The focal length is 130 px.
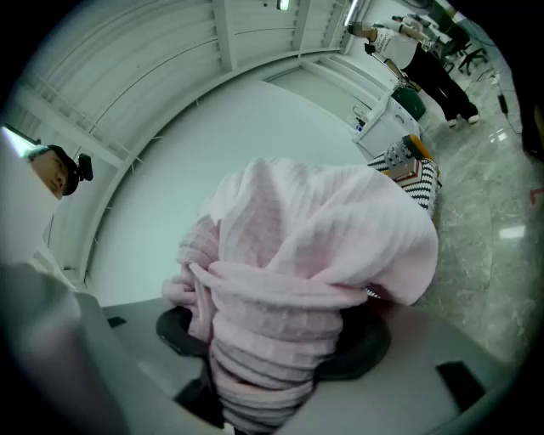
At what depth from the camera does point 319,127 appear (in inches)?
47.25

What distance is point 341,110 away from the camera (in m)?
1.424

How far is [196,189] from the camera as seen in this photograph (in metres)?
0.975

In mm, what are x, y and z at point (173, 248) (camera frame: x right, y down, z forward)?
(-801, 241, 888)

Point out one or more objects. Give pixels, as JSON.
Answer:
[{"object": "cloth", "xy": [306, 247]}]

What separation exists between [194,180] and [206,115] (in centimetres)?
85.0

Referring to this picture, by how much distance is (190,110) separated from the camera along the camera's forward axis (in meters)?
1.110

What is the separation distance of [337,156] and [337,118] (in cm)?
65.1

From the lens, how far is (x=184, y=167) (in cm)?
99.8

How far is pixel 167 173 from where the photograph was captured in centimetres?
97.6

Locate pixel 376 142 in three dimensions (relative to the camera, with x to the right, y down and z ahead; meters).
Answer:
(1.131, -0.835, 1.046)

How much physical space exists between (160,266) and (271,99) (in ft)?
6.961

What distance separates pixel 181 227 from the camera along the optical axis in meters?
0.920

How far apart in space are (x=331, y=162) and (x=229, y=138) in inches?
39.72

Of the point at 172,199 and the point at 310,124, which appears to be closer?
the point at 172,199

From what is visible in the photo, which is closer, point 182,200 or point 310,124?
point 182,200

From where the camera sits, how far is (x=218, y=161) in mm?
1034
